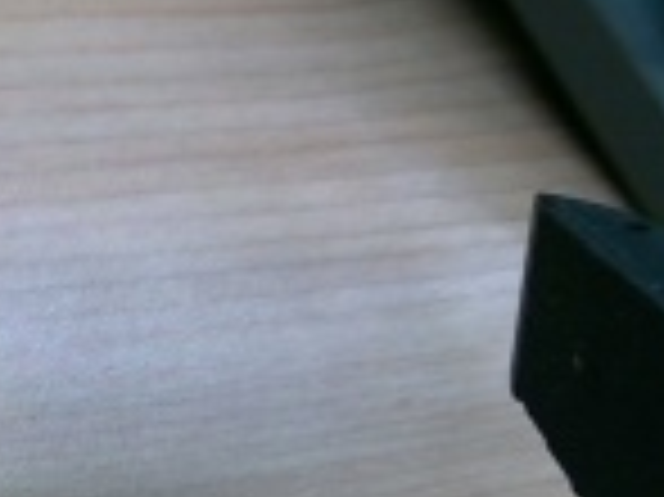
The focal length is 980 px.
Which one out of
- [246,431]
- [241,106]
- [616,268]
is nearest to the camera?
[616,268]

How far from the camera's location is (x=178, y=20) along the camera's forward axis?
16.9cm

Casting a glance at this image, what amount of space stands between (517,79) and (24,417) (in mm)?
104

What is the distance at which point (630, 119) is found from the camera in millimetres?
159

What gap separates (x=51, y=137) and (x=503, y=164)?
75mm

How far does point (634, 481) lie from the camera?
0.087 meters

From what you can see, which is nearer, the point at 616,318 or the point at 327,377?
the point at 616,318

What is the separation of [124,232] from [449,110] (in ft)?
0.202

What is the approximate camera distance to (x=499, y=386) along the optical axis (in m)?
0.151

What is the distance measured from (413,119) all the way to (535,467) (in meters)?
0.060

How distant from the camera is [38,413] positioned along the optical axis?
5.19 inches

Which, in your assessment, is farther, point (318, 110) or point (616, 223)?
point (318, 110)

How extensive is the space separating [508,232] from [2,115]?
0.274ft

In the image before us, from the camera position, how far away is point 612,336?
9.0cm

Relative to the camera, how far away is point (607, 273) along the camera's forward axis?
90 mm

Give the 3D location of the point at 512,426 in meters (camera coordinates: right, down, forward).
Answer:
(0.025, 0.025, 0.148)

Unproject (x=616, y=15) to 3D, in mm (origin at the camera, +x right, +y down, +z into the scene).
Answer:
(42, -35, 154)

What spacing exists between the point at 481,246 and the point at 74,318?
0.214ft

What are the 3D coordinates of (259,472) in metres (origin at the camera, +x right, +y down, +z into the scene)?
(-0.010, 0.031, 0.136)

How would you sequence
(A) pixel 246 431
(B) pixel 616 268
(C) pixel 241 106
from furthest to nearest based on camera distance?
(C) pixel 241 106, (A) pixel 246 431, (B) pixel 616 268

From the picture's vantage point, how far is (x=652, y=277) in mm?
87

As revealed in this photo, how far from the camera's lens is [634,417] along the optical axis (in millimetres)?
87

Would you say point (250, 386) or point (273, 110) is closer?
point (250, 386)
